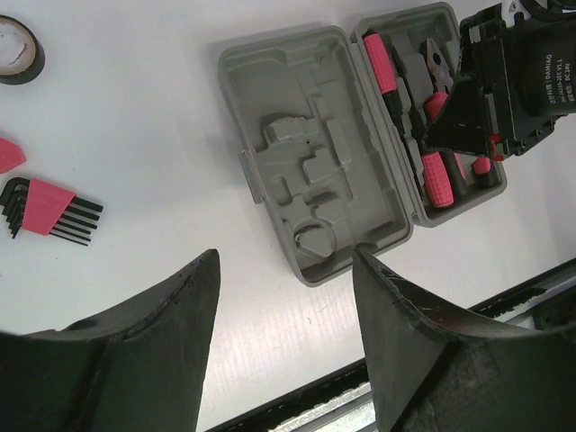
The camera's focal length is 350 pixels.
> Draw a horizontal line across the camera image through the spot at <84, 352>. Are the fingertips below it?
No.
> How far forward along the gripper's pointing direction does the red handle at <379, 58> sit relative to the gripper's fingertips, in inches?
Approximately 9.1in.
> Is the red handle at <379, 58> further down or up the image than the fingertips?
In the image, the red handle at <379, 58> appears further up.
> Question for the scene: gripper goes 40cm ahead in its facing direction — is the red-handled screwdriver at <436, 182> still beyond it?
No
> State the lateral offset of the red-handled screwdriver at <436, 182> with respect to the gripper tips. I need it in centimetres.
14.3cm right, roughly.
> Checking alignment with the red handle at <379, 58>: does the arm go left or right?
Pretty sure it's right.
